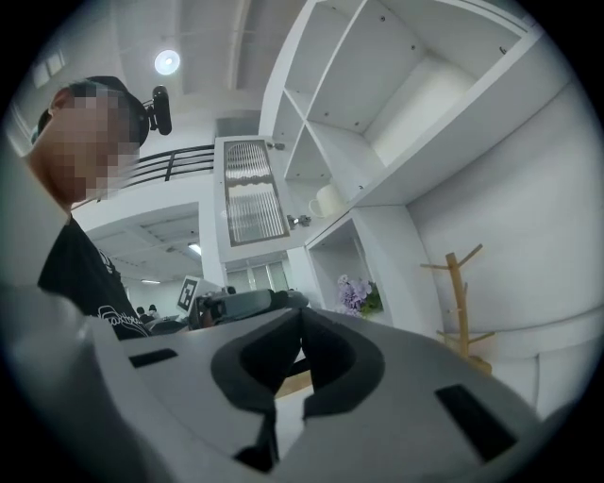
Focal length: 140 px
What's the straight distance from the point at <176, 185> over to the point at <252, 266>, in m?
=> roughly 3.261 metres
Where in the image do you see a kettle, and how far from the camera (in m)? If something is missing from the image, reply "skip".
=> skip
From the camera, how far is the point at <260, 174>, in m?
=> roughly 0.573 metres
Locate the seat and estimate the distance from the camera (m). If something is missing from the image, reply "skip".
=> skip
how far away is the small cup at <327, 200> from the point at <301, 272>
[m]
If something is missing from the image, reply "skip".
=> roughly 1.031 metres
